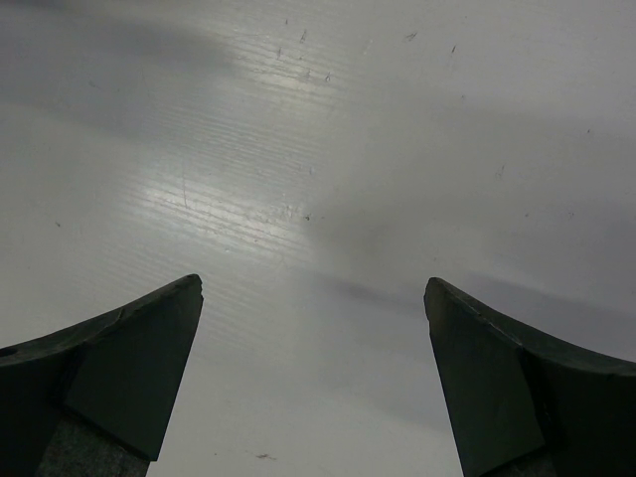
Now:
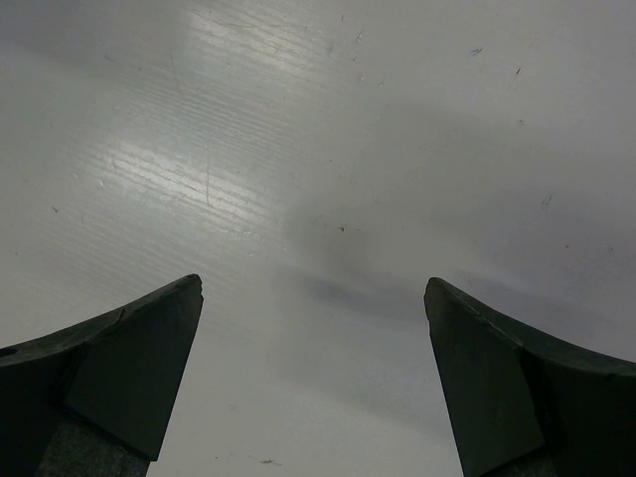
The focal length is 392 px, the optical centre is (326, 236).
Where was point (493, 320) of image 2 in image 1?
on the gripper
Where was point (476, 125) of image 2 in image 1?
[419, 105]
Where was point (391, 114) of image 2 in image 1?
[339, 104]
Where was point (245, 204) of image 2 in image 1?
[218, 202]
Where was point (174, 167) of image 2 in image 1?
[154, 175]
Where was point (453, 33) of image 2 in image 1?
[387, 22]
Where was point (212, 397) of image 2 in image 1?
[205, 392]
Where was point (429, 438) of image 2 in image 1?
[416, 424]
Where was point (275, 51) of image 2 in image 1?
[231, 59]
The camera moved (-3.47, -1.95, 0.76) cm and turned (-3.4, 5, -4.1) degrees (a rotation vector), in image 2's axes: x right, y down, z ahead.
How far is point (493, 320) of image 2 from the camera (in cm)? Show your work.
Same point in image 1: it moves with the camera, so can't triangulate
Depth ≈ 9.9 cm
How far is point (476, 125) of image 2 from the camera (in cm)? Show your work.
Same point in image 1: (419, 105)
Lens distortion: small
Corrected for the turn = (419, 105) rotated by (3.4, -5, 4.1) degrees = (395, 87)
Parallax in x = 395 − 476 = -81 px
Pixels from centre = 395 − 326 = 69 px
Depth = (focal length × move right − pixels from centre × move ahead) ÷ parallax = (392 × (-3.47) − 69 × 0.76) ÷ (-81) = (-1360.24 − 52.44) ÷ (-81) = -1412.68 ÷ (-81) = 17.4 cm
